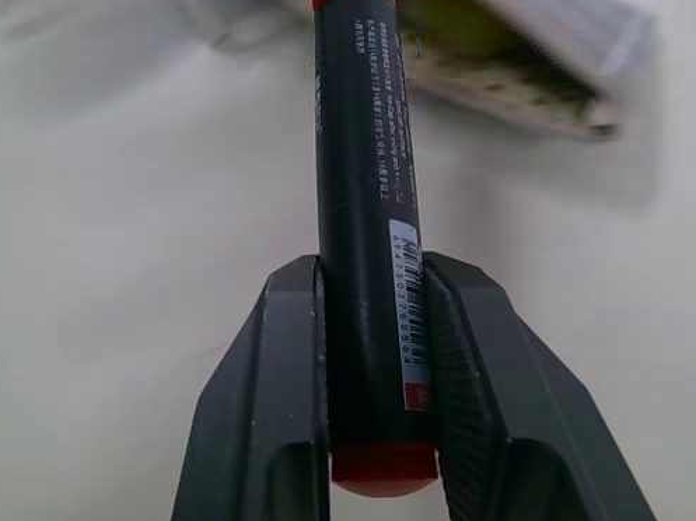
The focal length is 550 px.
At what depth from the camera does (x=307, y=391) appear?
0.063m

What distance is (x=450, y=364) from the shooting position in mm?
73

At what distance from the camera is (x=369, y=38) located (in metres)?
0.104

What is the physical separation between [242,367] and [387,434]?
0.023m

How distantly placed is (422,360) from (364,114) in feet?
0.146

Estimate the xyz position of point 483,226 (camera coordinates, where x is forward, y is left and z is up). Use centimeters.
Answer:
(16.7, -4.0, 1.0)

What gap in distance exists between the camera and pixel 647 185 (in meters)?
0.181

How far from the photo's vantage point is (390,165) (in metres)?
0.094

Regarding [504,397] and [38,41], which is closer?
[504,397]

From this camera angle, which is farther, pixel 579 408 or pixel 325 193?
pixel 325 193

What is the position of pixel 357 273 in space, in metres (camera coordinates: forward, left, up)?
(0.086, -0.001, -0.002)

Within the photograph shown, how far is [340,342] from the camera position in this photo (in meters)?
0.082

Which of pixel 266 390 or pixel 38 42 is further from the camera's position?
pixel 38 42

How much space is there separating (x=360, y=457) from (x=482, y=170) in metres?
0.124

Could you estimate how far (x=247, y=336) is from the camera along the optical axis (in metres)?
0.070

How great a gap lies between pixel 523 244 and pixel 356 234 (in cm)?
9.1

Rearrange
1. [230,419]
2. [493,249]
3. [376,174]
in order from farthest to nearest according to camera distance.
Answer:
[493,249]
[376,174]
[230,419]

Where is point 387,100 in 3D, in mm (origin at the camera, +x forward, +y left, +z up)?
(100, -7, 29)

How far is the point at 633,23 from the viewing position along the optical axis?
0.237 metres

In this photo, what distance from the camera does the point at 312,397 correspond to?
0.062 meters

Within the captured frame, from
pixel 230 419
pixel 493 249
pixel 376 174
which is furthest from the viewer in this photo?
pixel 493 249
